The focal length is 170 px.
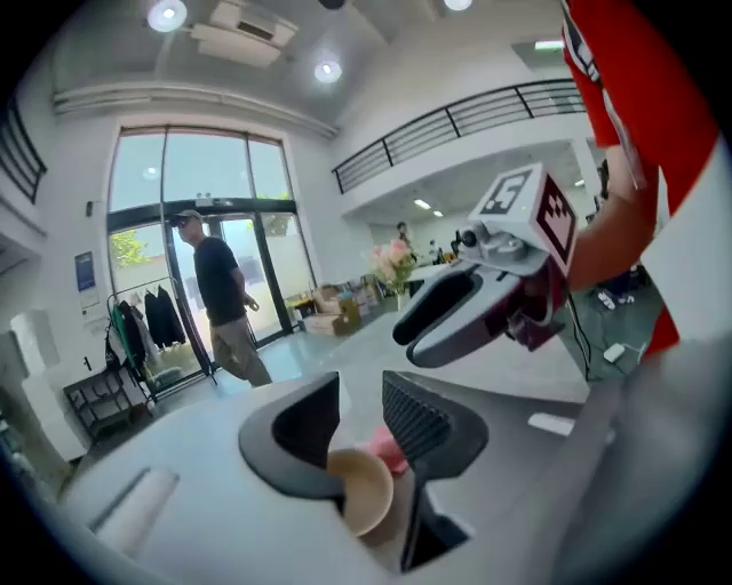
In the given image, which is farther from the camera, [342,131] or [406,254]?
[342,131]

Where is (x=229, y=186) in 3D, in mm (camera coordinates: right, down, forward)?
(-2496, -1939, 2522)

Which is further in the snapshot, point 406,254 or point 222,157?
point 222,157

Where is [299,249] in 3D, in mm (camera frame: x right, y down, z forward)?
(-1374, -869, 3669)

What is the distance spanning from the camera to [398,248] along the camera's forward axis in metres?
0.511

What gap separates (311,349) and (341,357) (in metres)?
2.193

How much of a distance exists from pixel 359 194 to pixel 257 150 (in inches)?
104.43

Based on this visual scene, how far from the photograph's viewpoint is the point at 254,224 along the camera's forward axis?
9.462ft

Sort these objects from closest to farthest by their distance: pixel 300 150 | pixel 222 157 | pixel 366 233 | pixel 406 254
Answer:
pixel 406 254, pixel 222 157, pixel 300 150, pixel 366 233

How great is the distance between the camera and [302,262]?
12.181 feet

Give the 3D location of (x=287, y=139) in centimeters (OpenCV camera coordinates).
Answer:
(-172.9, -352.2, 314.3)

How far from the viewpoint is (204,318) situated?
2.147 meters

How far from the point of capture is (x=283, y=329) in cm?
320.3

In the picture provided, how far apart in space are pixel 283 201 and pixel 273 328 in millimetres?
2660

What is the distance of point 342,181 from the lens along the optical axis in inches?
165.79

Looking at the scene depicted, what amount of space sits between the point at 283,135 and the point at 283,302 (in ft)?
13.082

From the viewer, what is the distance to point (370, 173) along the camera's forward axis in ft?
12.366

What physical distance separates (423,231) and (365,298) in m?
4.963

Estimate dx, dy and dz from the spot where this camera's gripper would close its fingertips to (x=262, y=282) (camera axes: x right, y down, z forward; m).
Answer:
(-1.852, -0.163, 2.875)

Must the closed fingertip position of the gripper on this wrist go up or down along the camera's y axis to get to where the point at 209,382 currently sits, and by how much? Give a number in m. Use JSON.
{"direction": "down", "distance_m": 1.279}

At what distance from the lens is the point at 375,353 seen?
573mm

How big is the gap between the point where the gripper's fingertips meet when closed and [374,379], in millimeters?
383

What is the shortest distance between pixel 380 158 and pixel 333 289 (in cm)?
326.4

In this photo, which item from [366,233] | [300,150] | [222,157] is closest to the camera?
[222,157]

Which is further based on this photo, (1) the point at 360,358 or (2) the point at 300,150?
(2) the point at 300,150

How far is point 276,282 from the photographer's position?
315.2 centimetres

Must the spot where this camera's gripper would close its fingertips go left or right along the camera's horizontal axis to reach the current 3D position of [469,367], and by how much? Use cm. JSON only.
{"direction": "right", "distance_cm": 25.3}
